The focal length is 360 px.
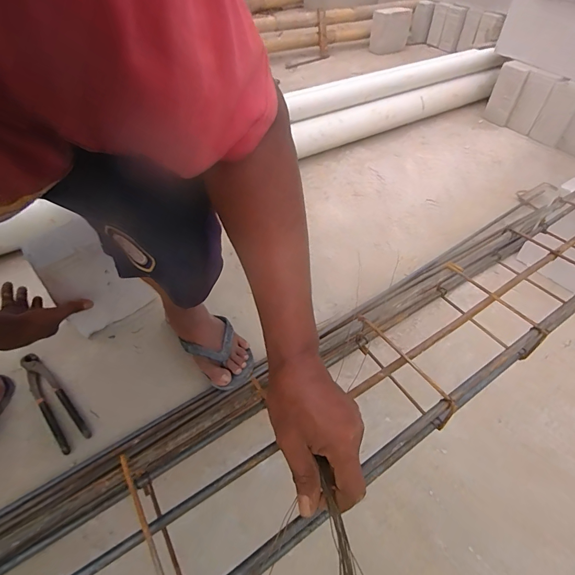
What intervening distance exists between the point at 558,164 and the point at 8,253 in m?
1.704

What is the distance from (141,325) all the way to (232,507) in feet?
1.342

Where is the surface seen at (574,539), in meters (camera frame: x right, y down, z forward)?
(0.402, 0.352, 0.497)

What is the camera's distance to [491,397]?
0.637m

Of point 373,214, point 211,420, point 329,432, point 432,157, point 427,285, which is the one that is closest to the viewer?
point 329,432

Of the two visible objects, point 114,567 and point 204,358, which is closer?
point 114,567

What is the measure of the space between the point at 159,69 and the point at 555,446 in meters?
0.746

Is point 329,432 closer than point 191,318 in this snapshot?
Yes

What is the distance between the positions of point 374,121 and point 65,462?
135.2 cm

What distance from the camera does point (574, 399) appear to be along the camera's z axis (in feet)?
2.099

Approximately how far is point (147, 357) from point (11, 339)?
23.0cm

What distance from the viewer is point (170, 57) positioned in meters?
0.168

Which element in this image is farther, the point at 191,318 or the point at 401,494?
the point at 191,318

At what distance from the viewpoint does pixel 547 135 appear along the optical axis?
4.443 ft

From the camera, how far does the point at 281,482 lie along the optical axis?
55.4cm

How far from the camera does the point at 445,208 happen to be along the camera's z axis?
1073 mm

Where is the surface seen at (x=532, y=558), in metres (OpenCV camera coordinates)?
(0.331, 0.366, 0.480)

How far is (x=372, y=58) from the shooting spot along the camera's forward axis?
2346 mm

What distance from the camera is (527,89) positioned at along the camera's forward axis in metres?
1.373

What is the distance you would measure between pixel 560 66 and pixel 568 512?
4.718 feet

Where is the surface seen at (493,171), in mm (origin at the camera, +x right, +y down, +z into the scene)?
(700, -394, 1211)

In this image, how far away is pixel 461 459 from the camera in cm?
57.1

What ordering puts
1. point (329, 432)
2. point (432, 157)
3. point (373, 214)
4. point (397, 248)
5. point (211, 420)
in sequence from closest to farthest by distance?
point (329, 432), point (211, 420), point (397, 248), point (373, 214), point (432, 157)
